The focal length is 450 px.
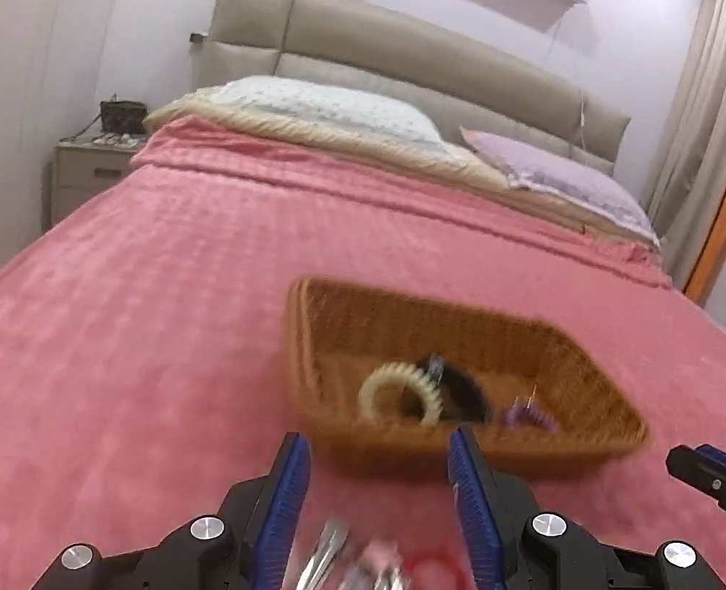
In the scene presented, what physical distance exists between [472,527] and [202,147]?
3.506 ft

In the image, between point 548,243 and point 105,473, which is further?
point 548,243

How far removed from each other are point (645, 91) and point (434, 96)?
1.316m

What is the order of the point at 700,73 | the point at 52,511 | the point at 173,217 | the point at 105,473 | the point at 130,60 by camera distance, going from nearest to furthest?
1. the point at 52,511
2. the point at 105,473
3. the point at 173,217
4. the point at 130,60
5. the point at 700,73

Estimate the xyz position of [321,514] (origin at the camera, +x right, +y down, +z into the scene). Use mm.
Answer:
(-25, 127, 239)

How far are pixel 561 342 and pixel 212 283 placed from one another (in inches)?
14.52

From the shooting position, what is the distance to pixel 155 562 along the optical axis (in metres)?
0.062

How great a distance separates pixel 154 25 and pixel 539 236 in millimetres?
1726

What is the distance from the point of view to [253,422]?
29.3 cm

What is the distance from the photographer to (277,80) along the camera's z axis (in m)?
1.238

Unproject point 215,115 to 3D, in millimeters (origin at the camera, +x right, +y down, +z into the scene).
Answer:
(-372, -457, 1028)

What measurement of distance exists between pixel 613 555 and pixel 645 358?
68.1 centimetres

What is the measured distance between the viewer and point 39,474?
194mm

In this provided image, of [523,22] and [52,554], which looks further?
[523,22]

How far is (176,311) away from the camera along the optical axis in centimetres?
38.9

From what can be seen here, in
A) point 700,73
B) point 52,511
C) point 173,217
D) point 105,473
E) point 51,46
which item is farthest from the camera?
point 700,73

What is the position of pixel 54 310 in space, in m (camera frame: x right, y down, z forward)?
(-0.280, 0.008, 0.335)

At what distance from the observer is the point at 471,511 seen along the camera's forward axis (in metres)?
0.089

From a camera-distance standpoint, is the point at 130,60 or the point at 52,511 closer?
the point at 52,511

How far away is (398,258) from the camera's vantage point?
27.22 inches

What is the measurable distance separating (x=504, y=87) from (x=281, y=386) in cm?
176.0

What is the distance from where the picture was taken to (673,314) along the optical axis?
0.970m

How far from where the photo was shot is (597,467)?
0.303 meters
